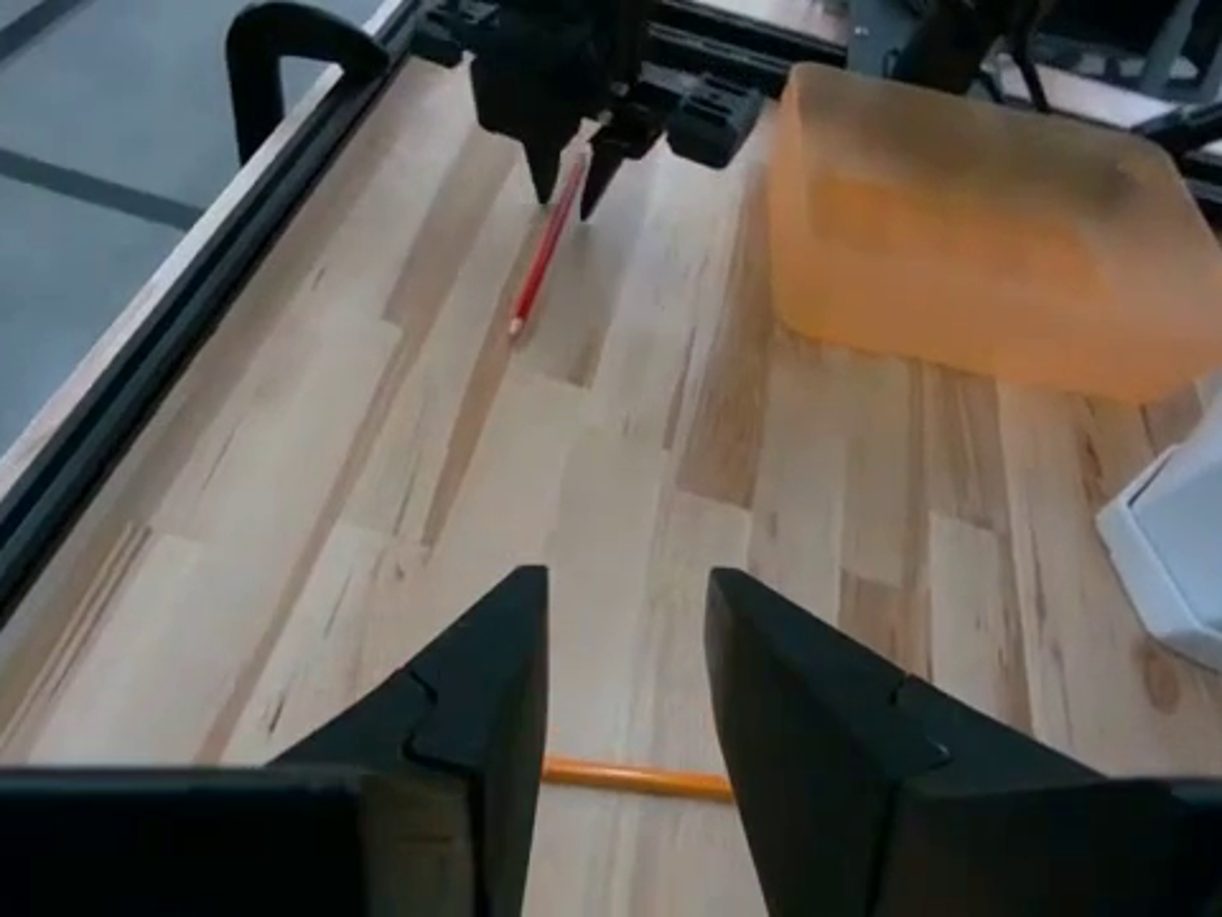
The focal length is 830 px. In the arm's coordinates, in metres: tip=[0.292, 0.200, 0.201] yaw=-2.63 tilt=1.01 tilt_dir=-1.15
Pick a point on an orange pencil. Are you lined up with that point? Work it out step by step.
Orange pencil: pixel (625, 778)
Going straight down, the gripper lands at: (512, 904)
Error right in the picture ≈ 0.040 m
Error up in the picture ≈ 0.043 m
Picture right, in the arm's axes = (cos(yaw), sin(yaw)) = (cos(-2.63), sin(-2.63)) = (-0.872, -0.490)
Picture up, in the arm's axes = (-sin(yaw), cos(yaw)) = (0.490, -0.872)
Move = error right · picture right + error up · picture up = 0.040 · (-0.872, -0.490) + 0.043 · (0.490, -0.872) = (-0.014, -0.057) m
Target = tip + move = (0.292, 0.200) + (-0.014, -0.057) = (0.278, 0.143) m
Length of the move = √((-0.014)² + (-0.057)²) = 0.059 m
Lined up (within 0.02 m)? 0.059 ≥ 0.02, so no
